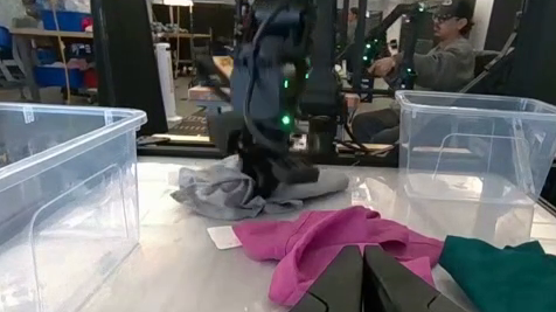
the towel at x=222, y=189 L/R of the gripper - left
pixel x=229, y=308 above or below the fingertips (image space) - below
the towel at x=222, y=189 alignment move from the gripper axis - left by 0.153 m / down by 0.104 m
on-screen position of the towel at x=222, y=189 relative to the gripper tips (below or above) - above
